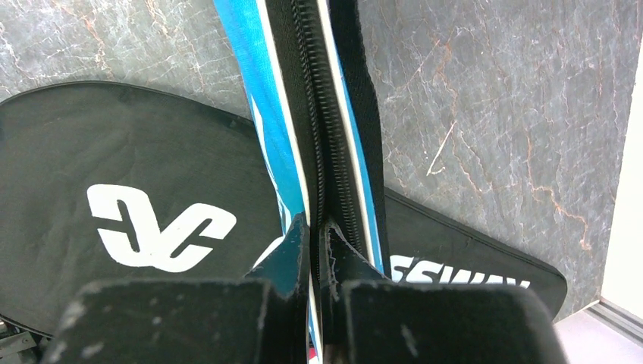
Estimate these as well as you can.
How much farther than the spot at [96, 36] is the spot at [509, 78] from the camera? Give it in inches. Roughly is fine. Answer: 5 in
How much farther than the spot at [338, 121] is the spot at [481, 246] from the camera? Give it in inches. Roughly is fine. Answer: 12 in
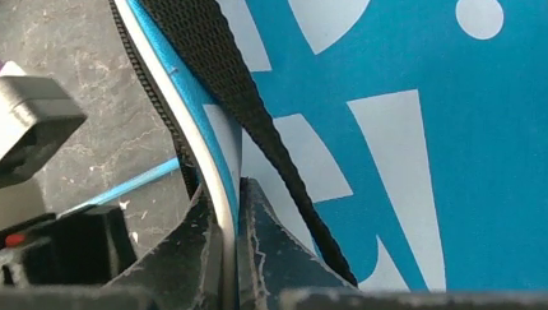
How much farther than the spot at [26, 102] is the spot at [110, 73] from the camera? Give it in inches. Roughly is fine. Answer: 8 in
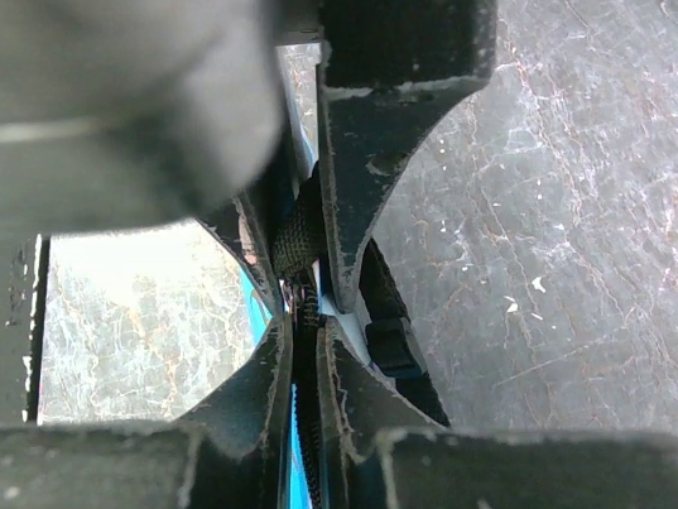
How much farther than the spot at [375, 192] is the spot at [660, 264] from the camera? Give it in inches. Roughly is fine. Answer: 11 in
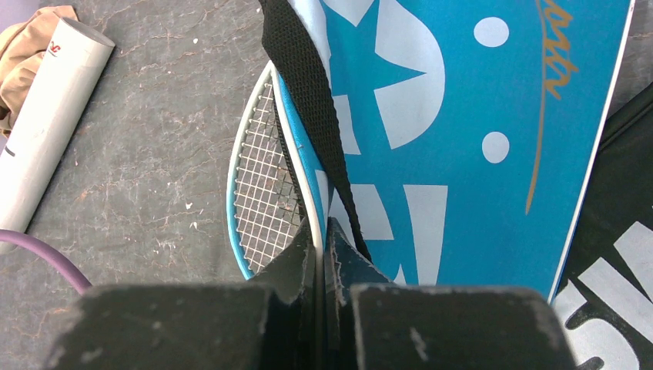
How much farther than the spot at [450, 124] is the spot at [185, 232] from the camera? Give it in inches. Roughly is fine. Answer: 7 in
